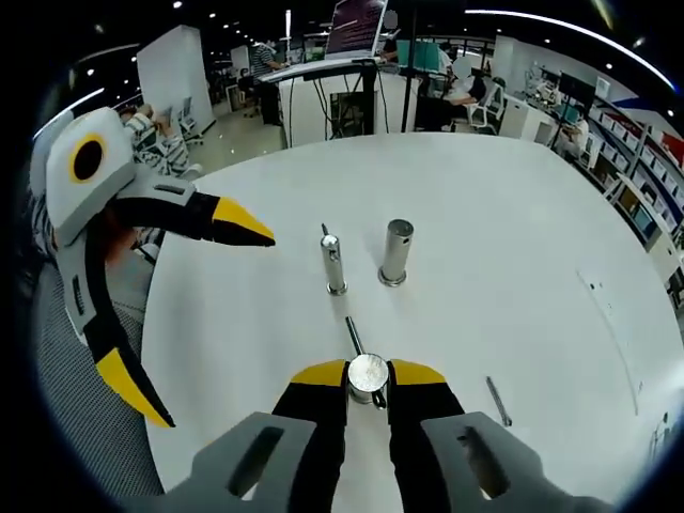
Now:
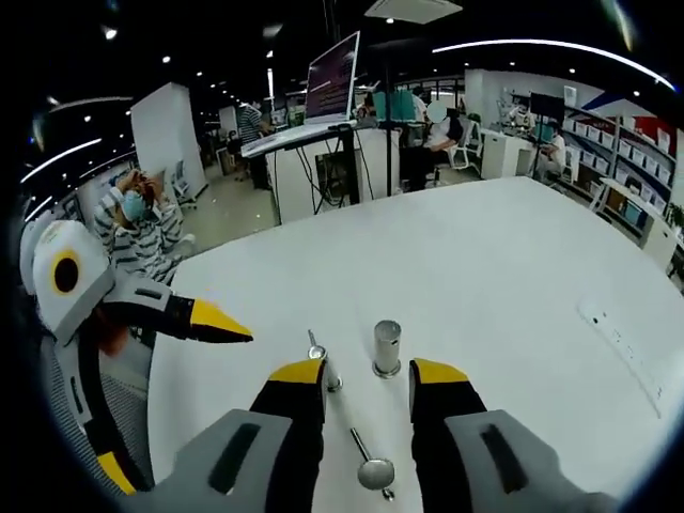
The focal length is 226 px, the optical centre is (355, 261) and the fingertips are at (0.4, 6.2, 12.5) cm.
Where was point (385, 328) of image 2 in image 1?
[397, 226]
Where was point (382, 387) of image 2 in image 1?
[385, 294]
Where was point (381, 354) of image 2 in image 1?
[390, 255]
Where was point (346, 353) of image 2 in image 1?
[355, 260]
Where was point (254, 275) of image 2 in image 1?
[265, 188]
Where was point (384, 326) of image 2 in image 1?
[396, 225]
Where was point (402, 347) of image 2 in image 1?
[411, 252]
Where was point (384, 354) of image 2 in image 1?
[393, 255]
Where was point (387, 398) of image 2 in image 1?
[389, 305]
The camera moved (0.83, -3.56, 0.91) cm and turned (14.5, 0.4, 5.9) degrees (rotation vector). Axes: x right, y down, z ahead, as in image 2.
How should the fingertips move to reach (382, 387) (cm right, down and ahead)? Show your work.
Same point in image 1: (385, 294)
Lens distortion: too large to triangulate
Depth ≈ 17.7 cm
Right of the camera ≈ 2.3 cm
Down from the camera ≈ 11.2 cm
Offset = (right, down, depth) − fingertips = (2.3, 11.2, 17.7) − (0.4, 6.2, 12.5) = (1.9, 5.0, 5.2) cm
Between the fingers? no
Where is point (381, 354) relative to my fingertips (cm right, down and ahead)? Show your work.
Same point in image 1: (390, 255)
Lens distortion: too large to triangulate
Depth ≈ 16.3 cm
Right of the camera ≈ 2.0 cm
Down from the camera ≈ 7.2 cm
Offset = (right, down, depth) − fingertips = (2.0, 7.2, 16.3) − (0.4, 6.2, 12.5) = (1.6, 1.0, 3.8) cm
Between the fingers? no
